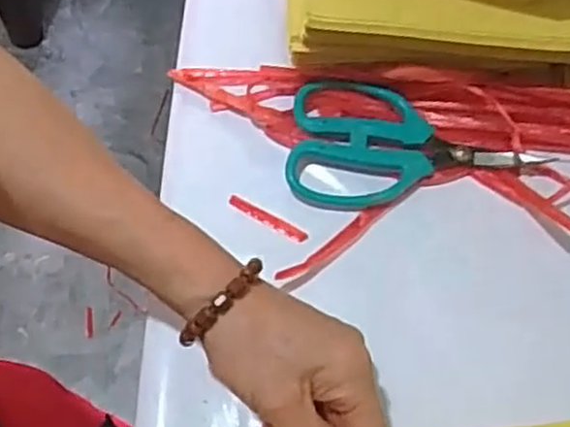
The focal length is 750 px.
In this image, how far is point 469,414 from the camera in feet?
1.354

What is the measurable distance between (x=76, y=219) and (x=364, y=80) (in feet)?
0.699

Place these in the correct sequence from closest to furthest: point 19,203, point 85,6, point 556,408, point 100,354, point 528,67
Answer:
point 19,203 < point 556,408 < point 528,67 < point 100,354 < point 85,6

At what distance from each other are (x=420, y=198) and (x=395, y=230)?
2.6 centimetres

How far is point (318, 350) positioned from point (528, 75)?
0.233 m

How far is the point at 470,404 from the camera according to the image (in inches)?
16.37

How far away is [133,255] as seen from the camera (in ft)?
1.070

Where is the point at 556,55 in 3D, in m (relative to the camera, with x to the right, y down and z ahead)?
(0.155, -0.090, 0.436)

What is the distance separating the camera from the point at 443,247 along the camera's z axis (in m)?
0.444

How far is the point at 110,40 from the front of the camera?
1624 mm

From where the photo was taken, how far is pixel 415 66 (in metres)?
0.450

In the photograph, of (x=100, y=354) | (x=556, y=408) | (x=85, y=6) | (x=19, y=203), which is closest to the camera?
(x=19, y=203)

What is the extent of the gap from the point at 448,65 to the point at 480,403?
198 mm

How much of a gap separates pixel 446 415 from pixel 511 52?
0.683 feet

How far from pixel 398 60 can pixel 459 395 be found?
0.649 feet

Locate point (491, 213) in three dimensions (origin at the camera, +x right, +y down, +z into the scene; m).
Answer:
(0.123, 0.000, 0.449)

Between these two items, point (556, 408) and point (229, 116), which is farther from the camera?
point (229, 116)

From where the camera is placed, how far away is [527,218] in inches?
17.64

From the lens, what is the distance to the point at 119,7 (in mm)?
1664

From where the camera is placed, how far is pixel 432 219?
44.7 centimetres

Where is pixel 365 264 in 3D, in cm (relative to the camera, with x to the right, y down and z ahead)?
(4.7, 2.9, 43.2)

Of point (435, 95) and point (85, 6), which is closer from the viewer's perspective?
point (435, 95)

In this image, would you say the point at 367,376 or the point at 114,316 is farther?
the point at 114,316
